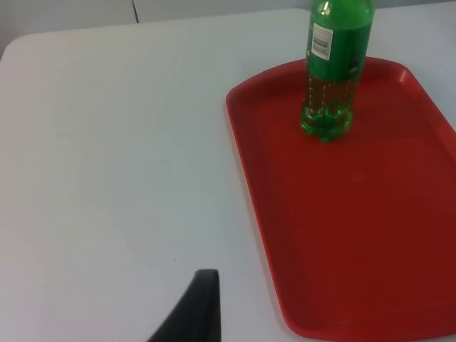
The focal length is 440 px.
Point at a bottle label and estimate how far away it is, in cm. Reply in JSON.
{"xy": [336, 51], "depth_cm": 43.4}
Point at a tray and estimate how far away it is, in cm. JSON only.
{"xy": [355, 210], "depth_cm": 47.1}
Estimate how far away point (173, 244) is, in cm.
45.3
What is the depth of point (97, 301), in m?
0.42
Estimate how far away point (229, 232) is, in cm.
45.9
